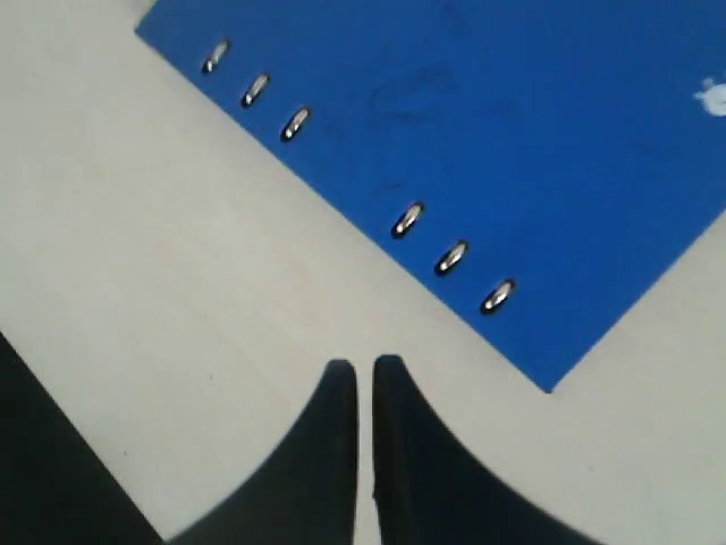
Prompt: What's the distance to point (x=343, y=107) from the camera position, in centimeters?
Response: 20.1 centimeters

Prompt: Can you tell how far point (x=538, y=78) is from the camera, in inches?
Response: 7.4 inches

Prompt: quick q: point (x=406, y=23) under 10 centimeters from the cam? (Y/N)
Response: N

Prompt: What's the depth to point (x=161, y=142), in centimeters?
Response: 23.3 centimeters

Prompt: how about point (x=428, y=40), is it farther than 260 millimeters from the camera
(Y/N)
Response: N

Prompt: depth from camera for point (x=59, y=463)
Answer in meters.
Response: 0.252 meters

